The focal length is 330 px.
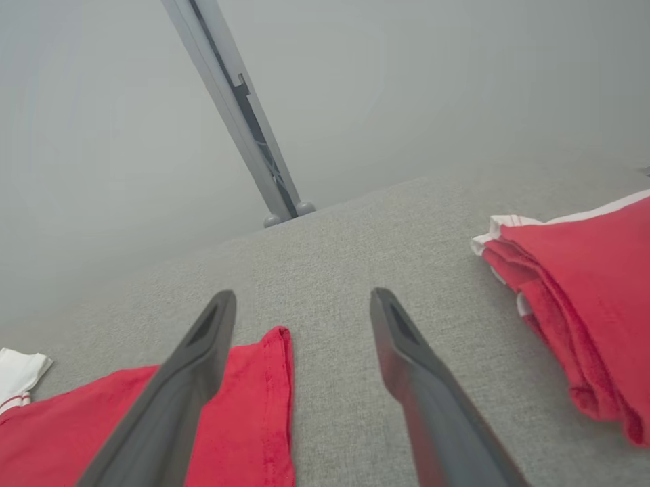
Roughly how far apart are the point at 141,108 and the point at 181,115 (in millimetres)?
69

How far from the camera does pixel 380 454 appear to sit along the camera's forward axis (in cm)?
16.7

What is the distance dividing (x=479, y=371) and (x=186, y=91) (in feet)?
1.919

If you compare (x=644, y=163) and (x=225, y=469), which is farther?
(x=644, y=163)

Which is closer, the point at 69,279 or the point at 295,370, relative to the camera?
the point at 295,370

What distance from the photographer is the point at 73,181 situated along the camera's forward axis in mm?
610

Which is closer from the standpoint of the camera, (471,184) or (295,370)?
(295,370)

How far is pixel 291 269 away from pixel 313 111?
377 mm

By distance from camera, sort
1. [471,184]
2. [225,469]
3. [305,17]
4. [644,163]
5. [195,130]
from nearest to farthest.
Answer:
[225,469], [471,184], [305,17], [195,130], [644,163]

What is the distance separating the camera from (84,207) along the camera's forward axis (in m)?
0.641

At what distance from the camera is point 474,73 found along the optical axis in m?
0.564

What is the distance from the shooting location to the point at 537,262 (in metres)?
0.175

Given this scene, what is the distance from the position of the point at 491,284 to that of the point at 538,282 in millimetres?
56

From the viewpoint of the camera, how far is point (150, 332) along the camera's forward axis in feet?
0.996

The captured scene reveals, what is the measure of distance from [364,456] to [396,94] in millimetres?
557

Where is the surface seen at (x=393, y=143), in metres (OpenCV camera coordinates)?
(0.126, -0.186, 0.631)

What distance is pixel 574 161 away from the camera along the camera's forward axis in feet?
1.108

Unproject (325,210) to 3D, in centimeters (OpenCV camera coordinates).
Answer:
(0.0, -3.9, 40.8)

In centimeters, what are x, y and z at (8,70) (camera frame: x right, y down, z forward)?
(-52.8, -29.2, 49.3)

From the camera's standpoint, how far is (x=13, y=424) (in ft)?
0.832

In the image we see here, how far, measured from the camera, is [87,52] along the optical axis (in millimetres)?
497

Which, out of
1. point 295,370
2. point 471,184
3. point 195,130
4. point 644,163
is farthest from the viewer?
point 644,163

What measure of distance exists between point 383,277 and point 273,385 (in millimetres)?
116
